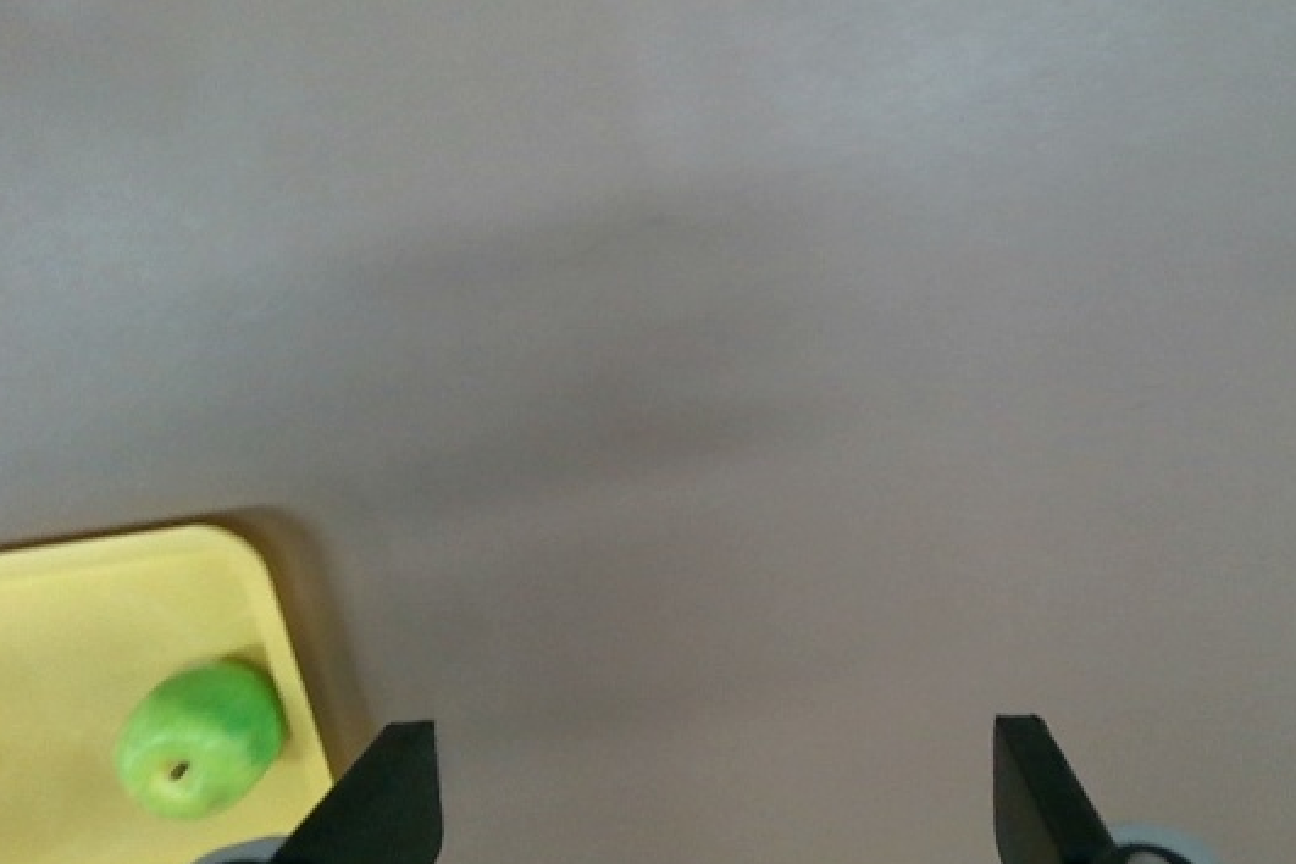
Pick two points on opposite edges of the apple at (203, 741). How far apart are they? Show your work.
Physical span ≈ 7.6 cm
Edges: (153, 691), (250, 788)
Span in the image = sqrt((250 - 153)^2 + (788 - 691)^2) = 137 px
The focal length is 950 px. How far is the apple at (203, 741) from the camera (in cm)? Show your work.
Distance = focal length * physical span / span in the image = 950 * 7.6 / 137 = 52.7 cm
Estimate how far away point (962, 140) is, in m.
0.497
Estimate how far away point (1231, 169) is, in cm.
49.9
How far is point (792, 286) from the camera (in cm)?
51.7
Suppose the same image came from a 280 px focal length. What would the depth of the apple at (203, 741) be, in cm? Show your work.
Distance = focal length * physical span / span in the image = 280 * 7.6 / 137 = 15.5 cm
